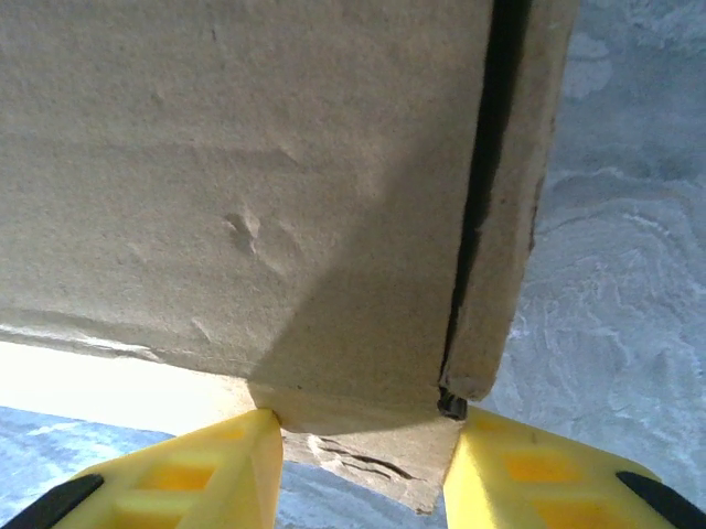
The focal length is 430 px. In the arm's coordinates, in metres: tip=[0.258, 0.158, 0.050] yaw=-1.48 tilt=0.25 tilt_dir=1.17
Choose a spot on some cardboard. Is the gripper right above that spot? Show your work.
Cardboard: pixel (234, 184)
Spot straight below the gripper: (359, 427)
Error right in the image ≈ -0.017 m
Error up in the image ≈ 0.054 m
Image right, in the arm's axes = (cos(yaw), sin(yaw)) = (cos(-1.48), sin(-1.48)) = (0.091, -0.996)
Image up, in the arm's axes = (-sin(yaw), cos(yaw)) = (0.996, 0.091)
Move = error right × image right + error up × image up = -0.017 × (0.091, -0.996) + 0.054 × (0.996, 0.091) = (0.052, 0.022) m
New position = tip + move = (0.258, 0.158) + (0.052, 0.022) = (0.310, 0.180) m
Length of the move = √(0.052² + 0.022²) = 0.056 m
Lined up (within 0.02 m)? 0.056 ≥ 0.02, so no
